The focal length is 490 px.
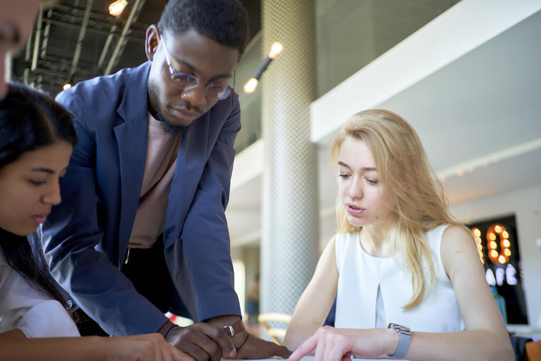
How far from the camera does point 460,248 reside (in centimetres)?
132

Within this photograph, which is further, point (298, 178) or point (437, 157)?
point (437, 157)

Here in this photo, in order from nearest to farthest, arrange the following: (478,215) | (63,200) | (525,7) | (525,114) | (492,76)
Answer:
(63,200) < (525,7) < (492,76) < (525,114) < (478,215)

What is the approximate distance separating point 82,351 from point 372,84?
418 cm

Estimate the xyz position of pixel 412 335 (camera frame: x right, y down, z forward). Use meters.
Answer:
(0.31, 0.34, 1.05)

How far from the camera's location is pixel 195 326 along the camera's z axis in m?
0.94

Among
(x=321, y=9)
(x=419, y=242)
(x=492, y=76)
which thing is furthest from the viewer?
(x=321, y=9)

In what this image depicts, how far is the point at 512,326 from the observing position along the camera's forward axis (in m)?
6.70

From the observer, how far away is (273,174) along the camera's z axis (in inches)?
204

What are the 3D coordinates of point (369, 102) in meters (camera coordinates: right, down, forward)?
(0.93, -0.73, 4.59)

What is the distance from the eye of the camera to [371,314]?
146 centimetres

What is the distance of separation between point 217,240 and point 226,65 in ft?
1.46

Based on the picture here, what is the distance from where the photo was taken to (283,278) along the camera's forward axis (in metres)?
4.80

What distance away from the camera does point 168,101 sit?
3.59 feet

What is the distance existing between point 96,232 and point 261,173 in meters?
5.88

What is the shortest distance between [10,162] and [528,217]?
25.8ft

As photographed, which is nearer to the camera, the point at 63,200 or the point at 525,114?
the point at 63,200

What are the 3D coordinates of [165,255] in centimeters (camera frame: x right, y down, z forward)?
(-27, 19, 127)

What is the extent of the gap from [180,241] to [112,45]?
20.5 feet

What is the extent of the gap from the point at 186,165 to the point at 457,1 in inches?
123

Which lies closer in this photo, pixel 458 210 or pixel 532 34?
pixel 532 34

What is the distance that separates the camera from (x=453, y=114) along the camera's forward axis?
4668 mm

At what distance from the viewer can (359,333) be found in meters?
0.96
